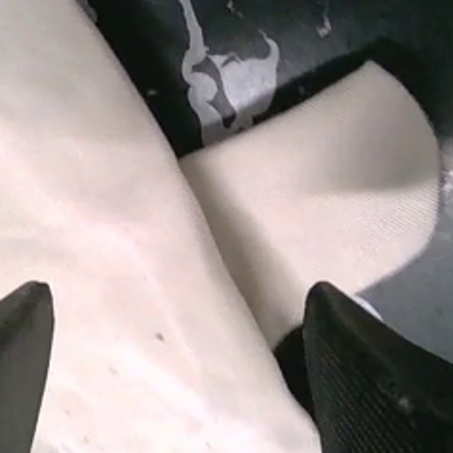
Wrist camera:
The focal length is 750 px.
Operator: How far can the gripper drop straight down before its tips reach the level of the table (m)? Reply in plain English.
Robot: To bring its tips level with the table, the hand must descend 0.045 m.
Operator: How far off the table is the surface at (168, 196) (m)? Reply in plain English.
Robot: Measured up from the table, the surface at (168, 196) is at 0.016 m.
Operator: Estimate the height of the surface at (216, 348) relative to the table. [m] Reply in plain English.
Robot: The surface at (216, 348) is 0.022 m above the table.
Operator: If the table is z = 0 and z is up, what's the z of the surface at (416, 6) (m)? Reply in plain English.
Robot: The surface at (416, 6) is 0.000 m above the table.
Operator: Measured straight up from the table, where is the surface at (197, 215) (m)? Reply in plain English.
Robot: Measured up from the table, the surface at (197, 215) is at 0.016 m.
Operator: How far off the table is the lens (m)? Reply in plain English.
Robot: The camera is 0.159 m above the table.
